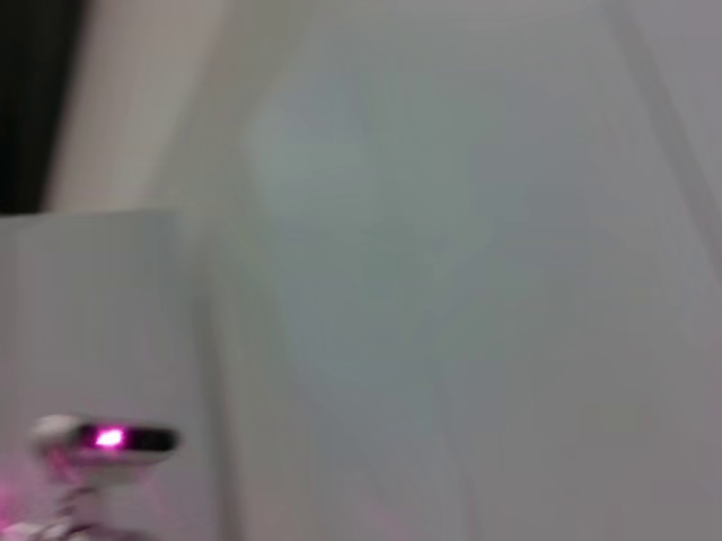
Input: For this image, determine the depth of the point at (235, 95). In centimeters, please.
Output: approximately 130.7 centimeters
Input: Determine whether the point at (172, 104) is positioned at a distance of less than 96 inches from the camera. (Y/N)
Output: Y
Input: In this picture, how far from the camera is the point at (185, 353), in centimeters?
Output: approximately 147.3 centimeters
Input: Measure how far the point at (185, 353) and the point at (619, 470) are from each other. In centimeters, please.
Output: approximately 106.0 centimeters
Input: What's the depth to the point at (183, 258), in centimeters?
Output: approximately 155.9 centimeters
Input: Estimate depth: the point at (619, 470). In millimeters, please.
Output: approximately 611 millimeters
